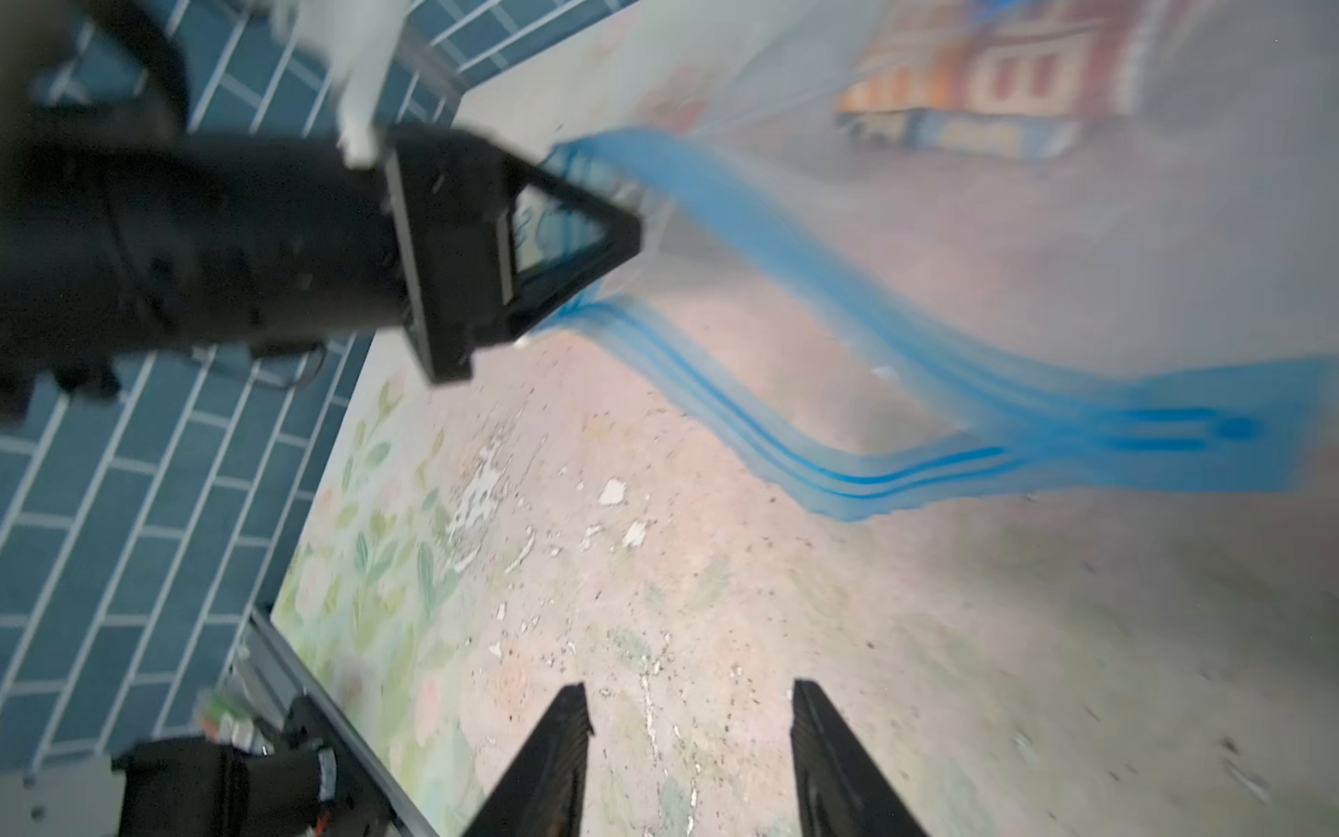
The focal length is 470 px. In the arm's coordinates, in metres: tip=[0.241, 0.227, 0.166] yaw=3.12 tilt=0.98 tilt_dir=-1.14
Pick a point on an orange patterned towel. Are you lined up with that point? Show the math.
Orange patterned towel: at (1062, 56)
Spot straight below the gripper: (862, 667)
Gap right in the picture ≈ 0.136 m
Gap up in the picture ≈ 0.271 m
Picture right, in the arm's axes = (cos(yaw), sin(yaw)) = (cos(3.12), sin(3.12)) = (-1.000, 0.022)
Picture up, in the arm's axes = (-sin(yaw), cos(yaw)) = (-0.022, -1.000)
Move = gap right × picture right + gap up × picture up = 0.136 × (-1.000, 0.022) + 0.271 × (-0.022, -1.000) = (-0.142, -0.268) m
Target = tip + move = (0.241, 0.227) + (-0.142, -0.268) = (0.099, -0.041) m
Length of the move = √((-0.142)² + (-0.268)²) = 0.303 m
Lined up (within 0.02 m)? 0.303 ≥ 0.02, so no
